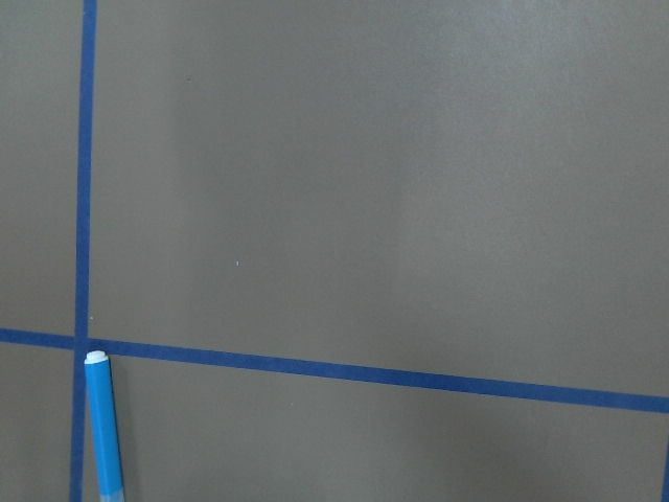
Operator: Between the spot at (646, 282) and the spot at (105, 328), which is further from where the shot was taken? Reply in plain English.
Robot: That would be the spot at (105, 328).
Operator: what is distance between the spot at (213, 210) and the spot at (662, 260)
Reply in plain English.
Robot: Around 11 inches, point to point.
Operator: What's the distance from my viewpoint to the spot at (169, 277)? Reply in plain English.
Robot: 13 inches.
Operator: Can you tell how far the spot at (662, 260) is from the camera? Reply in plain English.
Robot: 11 inches from the camera.
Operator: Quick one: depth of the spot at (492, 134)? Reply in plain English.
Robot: Estimated at 12 inches.
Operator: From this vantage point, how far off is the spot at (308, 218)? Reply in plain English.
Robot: Close to 12 inches.
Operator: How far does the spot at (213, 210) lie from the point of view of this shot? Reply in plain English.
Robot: It's roughly 13 inches from the lens.
